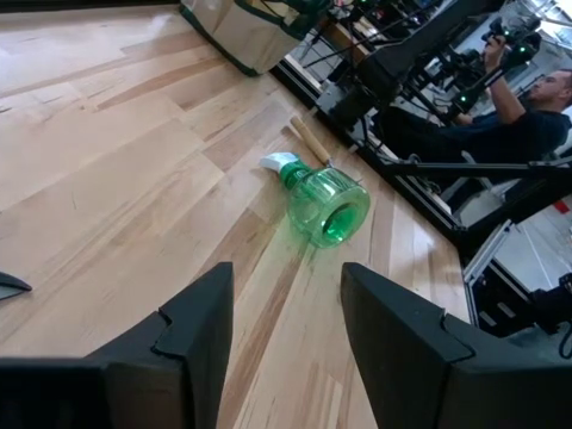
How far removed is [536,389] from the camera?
4.4 cm

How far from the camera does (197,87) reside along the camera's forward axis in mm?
543

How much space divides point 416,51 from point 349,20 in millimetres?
1245

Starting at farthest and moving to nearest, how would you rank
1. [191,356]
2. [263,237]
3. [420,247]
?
[420,247]
[263,237]
[191,356]

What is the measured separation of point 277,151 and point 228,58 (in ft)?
0.73

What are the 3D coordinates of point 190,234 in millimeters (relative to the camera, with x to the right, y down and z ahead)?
(-91, 19, 360)

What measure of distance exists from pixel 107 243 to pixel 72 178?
0.07 m

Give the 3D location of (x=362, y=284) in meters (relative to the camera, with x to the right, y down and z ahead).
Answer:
(0.017, 0.016, 0.090)

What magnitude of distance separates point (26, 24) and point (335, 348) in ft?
1.54

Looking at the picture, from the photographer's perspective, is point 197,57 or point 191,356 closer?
point 191,356

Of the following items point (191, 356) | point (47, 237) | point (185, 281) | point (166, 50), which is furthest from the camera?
point (166, 50)

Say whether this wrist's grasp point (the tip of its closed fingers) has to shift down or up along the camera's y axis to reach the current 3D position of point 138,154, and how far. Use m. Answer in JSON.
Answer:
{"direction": "up", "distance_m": 0.081}

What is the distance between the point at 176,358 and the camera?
0.187ft

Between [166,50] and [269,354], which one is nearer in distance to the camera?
[269,354]

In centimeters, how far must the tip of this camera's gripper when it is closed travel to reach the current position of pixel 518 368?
6.8

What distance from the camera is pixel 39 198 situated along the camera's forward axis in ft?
0.91

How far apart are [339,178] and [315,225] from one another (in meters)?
0.06

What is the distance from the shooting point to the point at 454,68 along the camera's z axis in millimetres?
2632

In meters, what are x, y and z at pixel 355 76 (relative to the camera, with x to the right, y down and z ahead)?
(0.131, -0.263, 0.752)

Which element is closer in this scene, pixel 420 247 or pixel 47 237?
pixel 47 237

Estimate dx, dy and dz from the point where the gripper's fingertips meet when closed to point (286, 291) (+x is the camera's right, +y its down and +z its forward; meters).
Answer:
(-0.001, 0.060, 0.293)

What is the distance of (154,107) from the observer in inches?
17.52

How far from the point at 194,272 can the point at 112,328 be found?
9.3cm

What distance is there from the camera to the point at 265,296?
376mm

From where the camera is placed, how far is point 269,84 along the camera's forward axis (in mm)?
734

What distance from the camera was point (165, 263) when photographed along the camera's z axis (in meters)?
0.32

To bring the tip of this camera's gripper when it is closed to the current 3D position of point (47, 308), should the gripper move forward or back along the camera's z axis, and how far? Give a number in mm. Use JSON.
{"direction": "forward", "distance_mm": 125}
